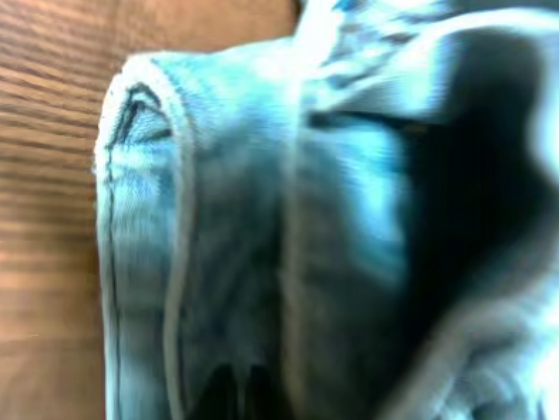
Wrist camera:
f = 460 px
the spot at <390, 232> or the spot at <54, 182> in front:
spot at <54, 182>
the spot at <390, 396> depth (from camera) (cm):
11
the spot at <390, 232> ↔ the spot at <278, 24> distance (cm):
6
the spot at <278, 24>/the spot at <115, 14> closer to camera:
spot at <115, 14>
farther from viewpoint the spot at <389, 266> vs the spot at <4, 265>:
spot at <389, 266>
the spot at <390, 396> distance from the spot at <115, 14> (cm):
10
